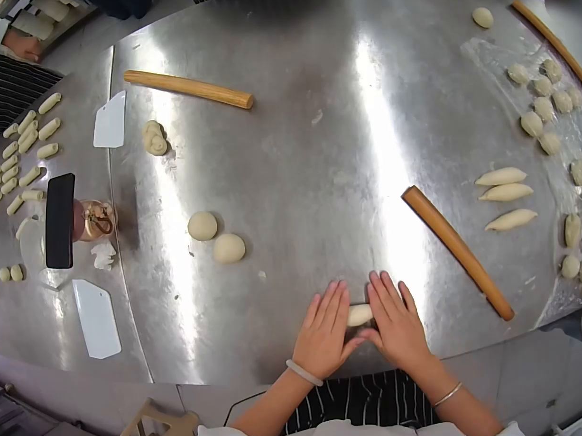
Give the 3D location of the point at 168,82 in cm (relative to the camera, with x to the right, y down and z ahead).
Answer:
(-22.1, -25.4, 45.8)

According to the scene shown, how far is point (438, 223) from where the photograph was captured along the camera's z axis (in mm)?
406

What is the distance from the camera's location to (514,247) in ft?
1.326

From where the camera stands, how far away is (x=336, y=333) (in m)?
0.402

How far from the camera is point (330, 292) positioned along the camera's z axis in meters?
0.436

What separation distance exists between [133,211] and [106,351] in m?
0.318

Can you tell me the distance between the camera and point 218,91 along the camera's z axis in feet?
1.460

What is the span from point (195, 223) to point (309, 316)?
0.767ft

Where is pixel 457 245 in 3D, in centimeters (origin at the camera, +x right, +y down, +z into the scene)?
(26.1, 3.9, 40.1)

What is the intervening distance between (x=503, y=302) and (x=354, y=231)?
0.302 m

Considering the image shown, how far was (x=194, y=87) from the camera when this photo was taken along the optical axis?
0.452m

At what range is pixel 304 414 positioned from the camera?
44.4cm

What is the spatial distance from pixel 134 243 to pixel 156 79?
316mm

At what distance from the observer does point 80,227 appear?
0.403m

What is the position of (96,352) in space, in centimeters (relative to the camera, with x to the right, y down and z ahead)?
(-43.9, 29.3, 49.4)

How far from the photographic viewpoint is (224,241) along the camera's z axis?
17.46 inches
